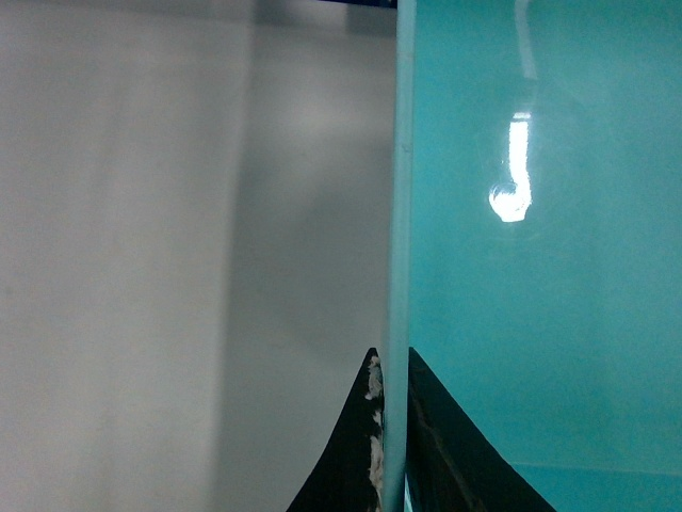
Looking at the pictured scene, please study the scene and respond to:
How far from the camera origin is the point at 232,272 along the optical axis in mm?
269

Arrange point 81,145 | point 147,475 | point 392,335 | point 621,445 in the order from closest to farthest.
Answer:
point 392,335 < point 621,445 < point 147,475 < point 81,145

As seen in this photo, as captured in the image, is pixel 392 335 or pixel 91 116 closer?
pixel 392 335

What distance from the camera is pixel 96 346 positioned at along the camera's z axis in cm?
24.7

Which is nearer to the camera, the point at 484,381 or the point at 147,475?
the point at 484,381

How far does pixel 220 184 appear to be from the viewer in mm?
288

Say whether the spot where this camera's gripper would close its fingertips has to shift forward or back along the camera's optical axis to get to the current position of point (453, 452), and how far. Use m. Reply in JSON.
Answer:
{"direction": "back", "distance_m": 0.033}

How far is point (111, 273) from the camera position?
0.856 ft

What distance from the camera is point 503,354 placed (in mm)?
178

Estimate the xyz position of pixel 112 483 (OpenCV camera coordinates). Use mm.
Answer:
(-126, 118, 228)

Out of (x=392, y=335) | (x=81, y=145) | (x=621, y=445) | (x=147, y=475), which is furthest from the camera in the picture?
(x=81, y=145)

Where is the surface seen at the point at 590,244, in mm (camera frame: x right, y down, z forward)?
(107, -9, 186)

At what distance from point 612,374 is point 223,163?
25.5 cm

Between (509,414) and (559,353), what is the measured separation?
0.034 m

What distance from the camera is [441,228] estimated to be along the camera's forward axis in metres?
0.184

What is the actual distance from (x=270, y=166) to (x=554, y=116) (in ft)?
0.584

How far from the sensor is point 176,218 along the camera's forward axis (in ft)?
0.911

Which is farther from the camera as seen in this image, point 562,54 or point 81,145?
point 81,145

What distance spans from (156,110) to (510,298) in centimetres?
26.5

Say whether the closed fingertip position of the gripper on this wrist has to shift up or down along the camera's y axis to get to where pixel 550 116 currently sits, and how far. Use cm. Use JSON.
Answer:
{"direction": "up", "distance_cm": 9.0}

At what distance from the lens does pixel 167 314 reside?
0.257 metres

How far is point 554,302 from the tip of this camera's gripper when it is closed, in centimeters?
11.5

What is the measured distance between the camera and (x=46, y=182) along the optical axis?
0.916ft

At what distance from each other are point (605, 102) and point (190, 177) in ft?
0.798

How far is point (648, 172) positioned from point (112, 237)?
0.295 meters

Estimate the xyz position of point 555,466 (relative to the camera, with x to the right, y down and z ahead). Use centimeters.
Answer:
(8.3, 8.1, 16.9)

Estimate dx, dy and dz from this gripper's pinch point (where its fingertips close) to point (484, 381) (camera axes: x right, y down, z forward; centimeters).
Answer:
(4.7, 2.5, 7.5)
